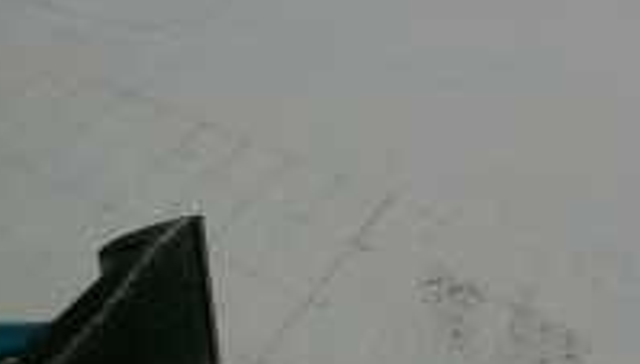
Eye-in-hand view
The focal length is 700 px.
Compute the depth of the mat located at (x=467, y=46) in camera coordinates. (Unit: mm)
287
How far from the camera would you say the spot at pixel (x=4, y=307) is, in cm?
20.9
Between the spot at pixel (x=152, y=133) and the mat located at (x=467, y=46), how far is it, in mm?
129
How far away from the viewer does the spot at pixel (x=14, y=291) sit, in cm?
21.4
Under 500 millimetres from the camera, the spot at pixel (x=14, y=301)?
yes
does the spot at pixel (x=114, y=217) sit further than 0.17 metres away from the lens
yes
